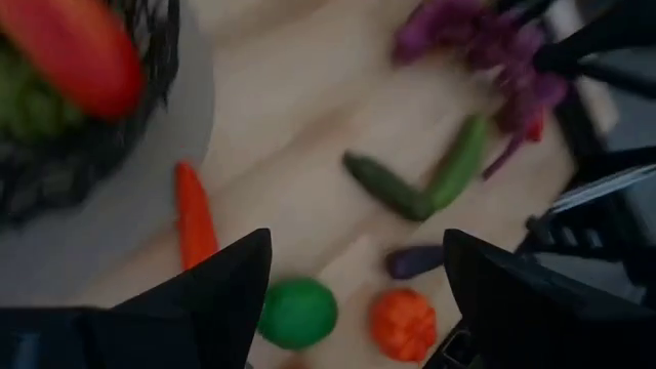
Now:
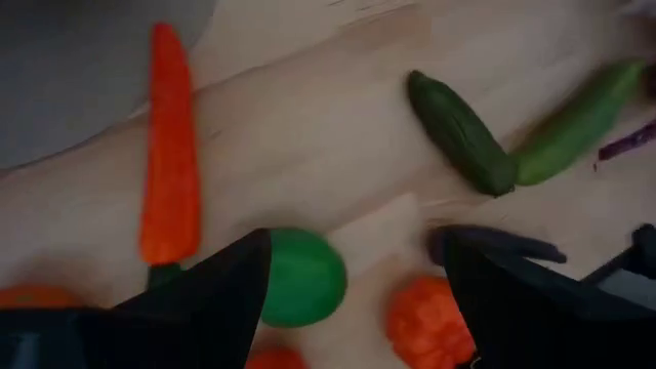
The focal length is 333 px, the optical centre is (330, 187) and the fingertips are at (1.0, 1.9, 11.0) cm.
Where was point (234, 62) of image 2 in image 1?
[229, 172]
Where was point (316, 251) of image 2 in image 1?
[309, 290]
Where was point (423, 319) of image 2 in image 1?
[395, 321]
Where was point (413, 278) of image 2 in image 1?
[382, 295]
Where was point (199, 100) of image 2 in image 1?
[210, 204]
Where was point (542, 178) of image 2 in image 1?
[449, 202]
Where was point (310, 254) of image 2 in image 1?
[305, 293]
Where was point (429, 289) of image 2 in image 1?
[394, 299]
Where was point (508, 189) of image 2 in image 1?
[430, 213]
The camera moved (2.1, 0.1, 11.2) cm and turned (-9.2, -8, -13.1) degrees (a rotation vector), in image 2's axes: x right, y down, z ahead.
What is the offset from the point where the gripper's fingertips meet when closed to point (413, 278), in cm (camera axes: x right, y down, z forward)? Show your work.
Same point in image 1: (382, 295)
Lens distortion: small
Without the rotation = (382, 295) rotated by (9.2, 8, 13.1) degrees = (408, 255)
Parallax in y = 255 - 278 = -23 px
Pixels from centre = 255 - 187 = 68 px
Depth = (focal length × move down - pixels from centre × move ahead) / parallax = (333 × 0.1 - 68 × 11.2) / (-23) = (33.3 - 761.6) / (-23) = -728.3 / (-23) = 31.7 cm
Right of the camera = (x - centre x) × depth / focal length = (413 - 330) × 31.7 / 333 = 7.9 cm
Down from the camera = (y - centre y) × depth / focal length = (278 - 187) × 31.7 / 333 = 8.7 cm
From the fingertips = (right, down, depth) - fingertips = (7.9, 8.7, 31.7) - (1.0, 1.9, 11.0) = (6.9, 6.8, 20.7) cm
Between the fingers? no
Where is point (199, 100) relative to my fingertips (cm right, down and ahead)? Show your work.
Same point in image 1: (210, 204)
Lens distortion: small
Without the rotation = (210, 204) rotated by (9.2, 8, 13.1) degrees = (264, 129)
Parallax in x = 264 - 199 = 65 px
Pixels from centre = 264 - 330 = -66 px
Depth = (focal length × move right - pixels from centre × move ahead) / parallax = (333 × 2.1 - (-66) × 11.2) / 65 = (699.3 - (-739.2)) / 65 = 1438.5 / 65 = 22.1 cm
Right of the camera = (x - centre x) × depth / focal length = (199 - 330) × 22.1 / 333 = -8.7 cm
Down from the camera = (y - centre y) × depth / focal length = (100 - 187) × 22.1 / 333 = -5.8 cm
From the fingertips = (right, down, depth) - fingertips = (-8.7, -5.8, 22.1) - (1.0, 1.9, 11.0) = (-9.7, -7.7, 11.1) cm
Between the fingers? no
